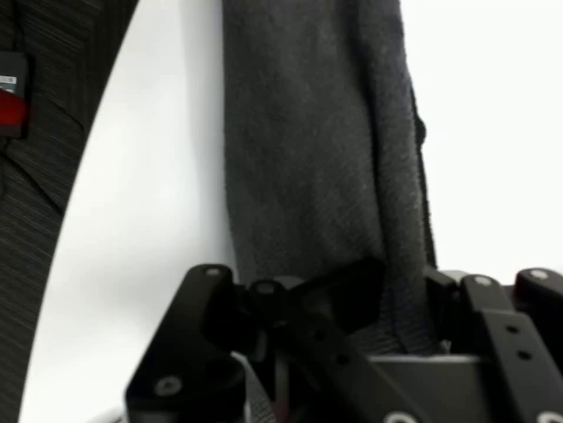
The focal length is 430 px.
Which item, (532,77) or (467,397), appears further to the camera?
(532,77)

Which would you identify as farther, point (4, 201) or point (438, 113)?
point (4, 201)

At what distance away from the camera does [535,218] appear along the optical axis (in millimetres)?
214

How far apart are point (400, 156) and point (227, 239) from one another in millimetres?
109

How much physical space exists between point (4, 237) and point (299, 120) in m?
1.156

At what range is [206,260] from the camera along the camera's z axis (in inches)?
9.03

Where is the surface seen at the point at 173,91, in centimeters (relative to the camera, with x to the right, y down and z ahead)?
(-5.7, -6.3, 23.0)

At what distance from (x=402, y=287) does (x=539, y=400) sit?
0.232ft

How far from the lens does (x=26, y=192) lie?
1.085 meters

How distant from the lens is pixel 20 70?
1.062 m

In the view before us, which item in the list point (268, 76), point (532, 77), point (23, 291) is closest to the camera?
point (268, 76)

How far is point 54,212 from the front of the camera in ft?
3.540

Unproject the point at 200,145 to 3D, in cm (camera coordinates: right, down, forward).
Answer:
(-4.3, -3.5, 22.9)

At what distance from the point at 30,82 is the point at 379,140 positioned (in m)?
1.171

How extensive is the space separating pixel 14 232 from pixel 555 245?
1.187 m

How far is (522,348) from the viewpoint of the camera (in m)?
0.087

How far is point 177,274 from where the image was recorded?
0.754 feet

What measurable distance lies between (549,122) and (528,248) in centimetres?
6.4

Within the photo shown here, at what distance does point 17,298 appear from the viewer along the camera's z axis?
1.087 m

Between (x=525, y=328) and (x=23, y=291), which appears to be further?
(x=23, y=291)

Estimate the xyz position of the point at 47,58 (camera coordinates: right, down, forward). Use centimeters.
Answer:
(-57.8, -37.8, 107.8)

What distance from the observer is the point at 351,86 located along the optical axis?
0.563 ft

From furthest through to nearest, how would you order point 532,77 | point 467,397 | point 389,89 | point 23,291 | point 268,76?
1. point 23,291
2. point 532,77
3. point 268,76
4. point 389,89
5. point 467,397
